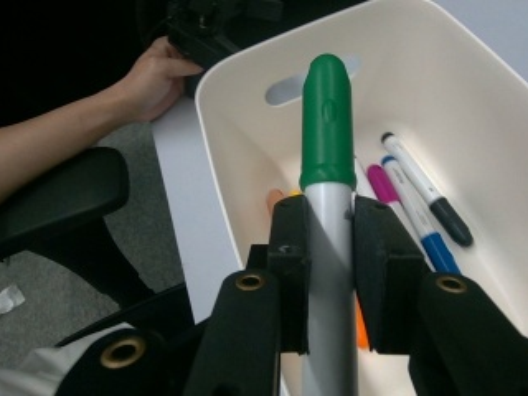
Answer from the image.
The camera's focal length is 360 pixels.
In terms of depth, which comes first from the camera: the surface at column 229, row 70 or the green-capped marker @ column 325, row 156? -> the green-capped marker @ column 325, row 156
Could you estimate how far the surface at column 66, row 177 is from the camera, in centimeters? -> 40.0 centimeters
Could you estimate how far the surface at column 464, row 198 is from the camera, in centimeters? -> 29.8 centimeters
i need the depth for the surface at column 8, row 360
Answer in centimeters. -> 110.9 centimeters
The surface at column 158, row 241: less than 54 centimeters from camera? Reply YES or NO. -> NO
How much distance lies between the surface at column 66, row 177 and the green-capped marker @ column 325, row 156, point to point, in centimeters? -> 37.2 centimeters
